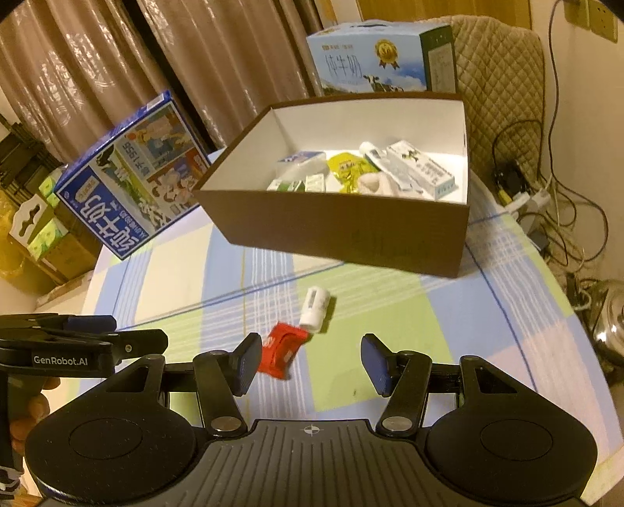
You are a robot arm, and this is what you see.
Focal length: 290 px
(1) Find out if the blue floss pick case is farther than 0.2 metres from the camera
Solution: I can't spot any blue floss pick case.
(2) The point at (188,273) vs the point at (82,297): is the first one nearer the camera?
Solution: Yes.
(3) If I drew a straight line from the point at (422,65) to the point at (83,170), how long would it be (m)? Reply in plain English.
Solution: Approximately 0.589 metres.
(4) Give the pixel coordinates of a small white bottle.
Solution: (316,307)
(5) Tell me the distance from the viewpoint to the blue milk carton box at (132,175). Measure in m. Reply in plain English.
Solution: It's about 0.429 metres away.
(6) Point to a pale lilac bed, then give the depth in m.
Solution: No pale lilac bed in view, so I can't say.
(7) Report the depth value at the light-blue milk box at (382,58). Measure in m. Reply in plain English.
Solution: About 0.399 metres.
